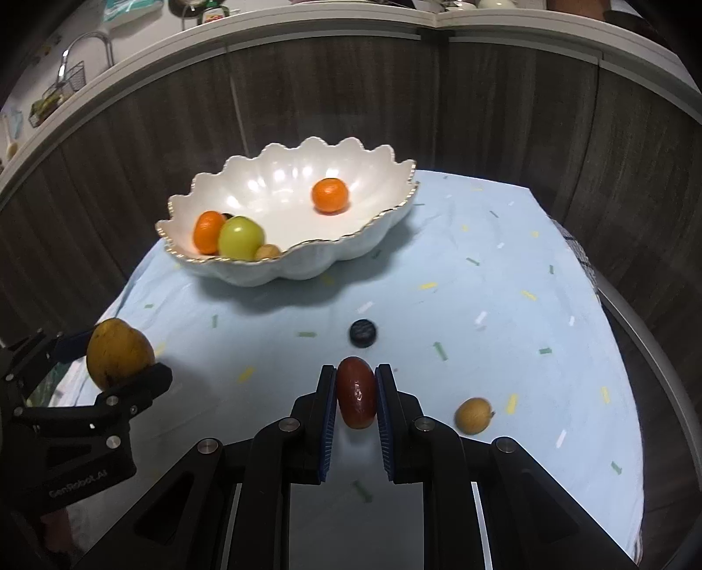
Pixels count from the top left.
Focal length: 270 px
[request] Express the location of the dark round berry relative to the camera as a 3D vector in meters, with the axes being x forward, y right, z down.
[reply] [0.194, 0.006, 0.022]
[request] pos of the green apple relative to cam, x forward, y right, z down, in meters
[reply] [0.227, -0.105, -0.059]
